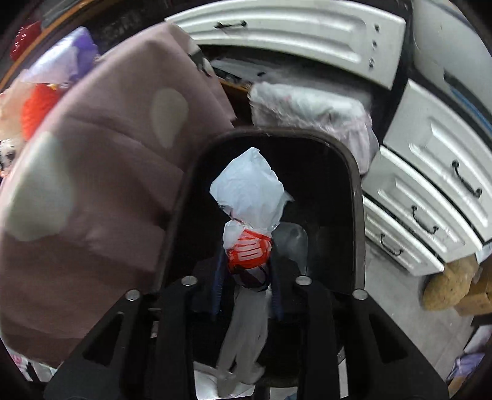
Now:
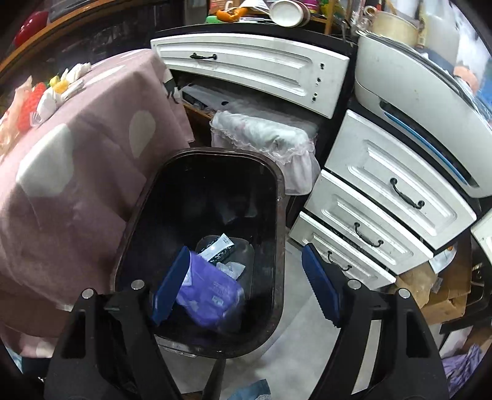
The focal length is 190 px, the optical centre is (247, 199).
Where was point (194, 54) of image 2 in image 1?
[218, 24]
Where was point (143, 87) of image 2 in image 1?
[161, 58]
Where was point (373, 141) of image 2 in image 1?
[437, 118]
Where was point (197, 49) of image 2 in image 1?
[224, 17]
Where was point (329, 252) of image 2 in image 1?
[382, 235]
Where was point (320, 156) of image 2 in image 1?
[377, 130]
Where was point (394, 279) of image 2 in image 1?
[442, 267]
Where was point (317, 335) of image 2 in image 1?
hidden
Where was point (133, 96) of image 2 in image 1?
[150, 71]
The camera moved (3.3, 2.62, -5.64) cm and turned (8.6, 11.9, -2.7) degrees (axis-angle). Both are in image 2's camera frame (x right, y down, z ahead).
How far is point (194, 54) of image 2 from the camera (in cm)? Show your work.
Match in image 1: (218, 24)
Lens distortion: too large to triangulate
Depth by eye ≈ 44.4 cm
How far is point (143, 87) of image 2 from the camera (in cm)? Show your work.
Match in image 1: (161, 58)
Lens distortion: too large to triangulate
Depth by eye ≈ 18.4 cm
